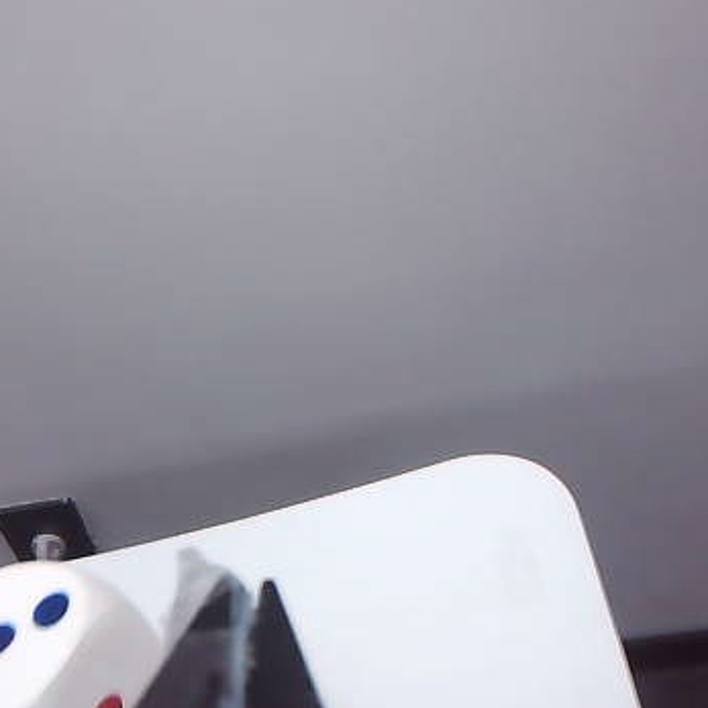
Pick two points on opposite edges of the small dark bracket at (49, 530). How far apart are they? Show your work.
Physical size ≈ 9.2 cm
Opposite edges: (2, 536), (85, 527)
Size in pixels = √((85 − 2)² + (536 − 527)²) = 83 px
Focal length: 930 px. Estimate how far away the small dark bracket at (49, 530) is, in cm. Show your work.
Distance = focal length × physical size ÷ size in pixels = 930 × 9.2 ÷ 83 = 103.1 cm
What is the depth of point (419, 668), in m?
0.421
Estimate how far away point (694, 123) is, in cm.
75.3
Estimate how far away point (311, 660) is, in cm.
43.8
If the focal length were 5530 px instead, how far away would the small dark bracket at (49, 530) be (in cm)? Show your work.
Distance = focal length × physical size ÷ size in pixels = 5530 × 9.2 ÷ 83 = 613.0 cm
